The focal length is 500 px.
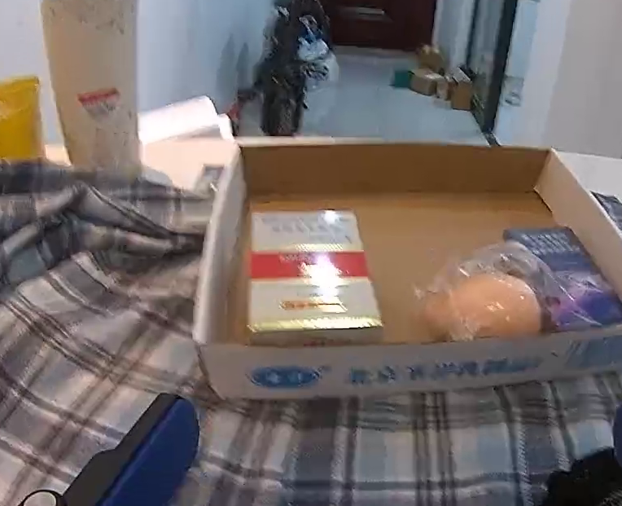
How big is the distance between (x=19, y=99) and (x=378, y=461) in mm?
446

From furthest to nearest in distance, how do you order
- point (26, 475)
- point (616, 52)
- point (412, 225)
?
point (616, 52)
point (412, 225)
point (26, 475)

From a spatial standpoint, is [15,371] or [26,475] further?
[15,371]

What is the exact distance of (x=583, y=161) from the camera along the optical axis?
0.48 m

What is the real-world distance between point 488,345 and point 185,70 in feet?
5.99

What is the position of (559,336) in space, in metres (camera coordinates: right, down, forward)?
(0.113, 0.039, 0.208)

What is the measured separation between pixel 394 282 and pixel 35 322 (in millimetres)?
209

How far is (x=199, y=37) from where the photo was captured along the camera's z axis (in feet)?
6.20

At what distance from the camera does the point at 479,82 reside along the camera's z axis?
2.61 metres

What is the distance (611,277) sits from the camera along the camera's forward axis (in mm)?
263

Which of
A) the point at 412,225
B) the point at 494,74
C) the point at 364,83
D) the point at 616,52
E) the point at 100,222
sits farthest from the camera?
the point at 364,83

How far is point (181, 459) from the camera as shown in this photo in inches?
3.90

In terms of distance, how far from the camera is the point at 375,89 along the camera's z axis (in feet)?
10.14

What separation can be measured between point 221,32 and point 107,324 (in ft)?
7.21

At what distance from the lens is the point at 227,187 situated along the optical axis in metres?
0.30

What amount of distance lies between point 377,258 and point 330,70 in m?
2.79

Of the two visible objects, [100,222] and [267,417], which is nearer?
[267,417]

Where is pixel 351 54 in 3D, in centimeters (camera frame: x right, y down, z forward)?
(28.2, -160.3, 382.5)

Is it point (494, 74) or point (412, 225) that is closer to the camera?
point (412, 225)

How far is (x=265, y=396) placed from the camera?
0.740 feet

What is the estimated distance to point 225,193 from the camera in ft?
0.97

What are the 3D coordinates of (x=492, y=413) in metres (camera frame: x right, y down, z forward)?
(0.084, 0.077, 0.217)

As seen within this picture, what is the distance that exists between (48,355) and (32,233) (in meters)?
0.09
